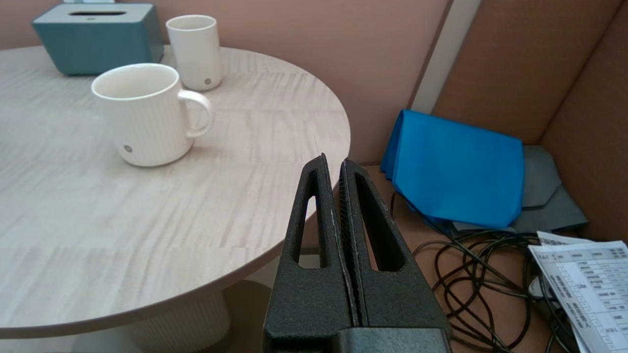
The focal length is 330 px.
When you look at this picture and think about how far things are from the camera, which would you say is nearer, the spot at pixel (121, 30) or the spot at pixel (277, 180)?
the spot at pixel (277, 180)
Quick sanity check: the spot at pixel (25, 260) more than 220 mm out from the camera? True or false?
true
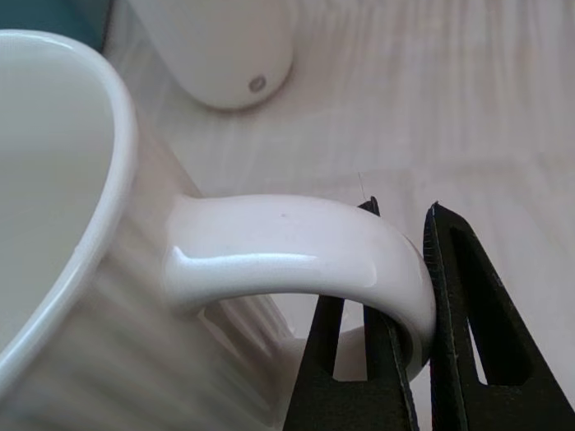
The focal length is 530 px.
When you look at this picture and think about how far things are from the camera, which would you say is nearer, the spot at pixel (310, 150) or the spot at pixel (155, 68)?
the spot at pixel (310, 150)
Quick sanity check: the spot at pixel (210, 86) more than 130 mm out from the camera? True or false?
true
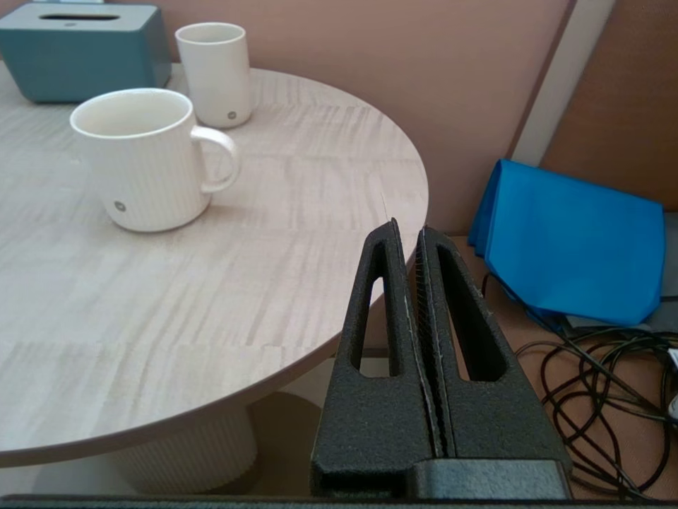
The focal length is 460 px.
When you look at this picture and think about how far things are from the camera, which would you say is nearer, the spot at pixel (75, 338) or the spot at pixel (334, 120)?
the spot at pixel (75, 338)
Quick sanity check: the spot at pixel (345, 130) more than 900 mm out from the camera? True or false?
false
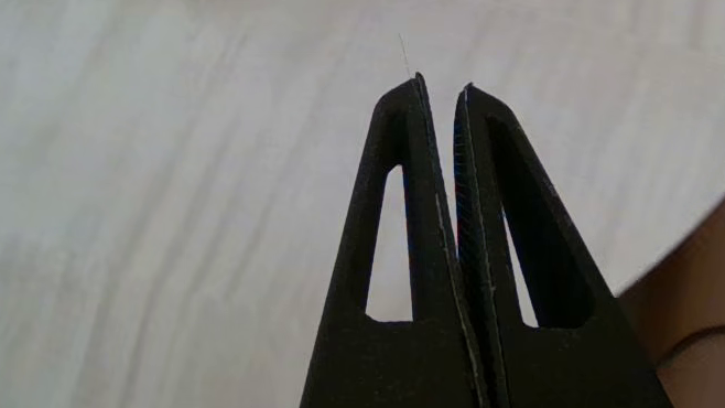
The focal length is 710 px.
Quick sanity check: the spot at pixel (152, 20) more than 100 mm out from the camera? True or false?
true
